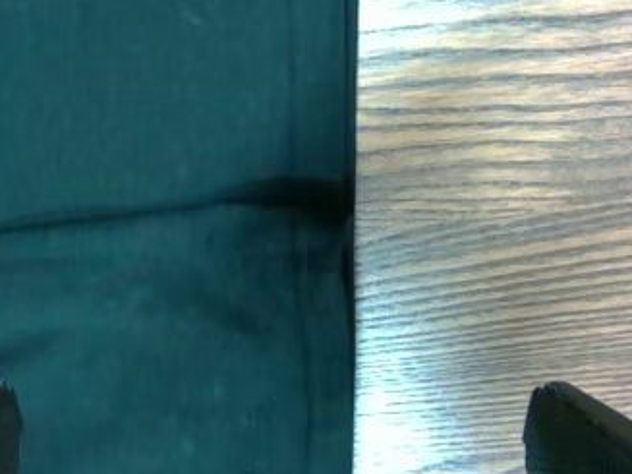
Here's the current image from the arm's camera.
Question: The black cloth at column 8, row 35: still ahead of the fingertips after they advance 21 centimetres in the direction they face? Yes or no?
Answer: no

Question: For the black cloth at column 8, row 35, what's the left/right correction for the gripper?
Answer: 9.1 centimetres to the left

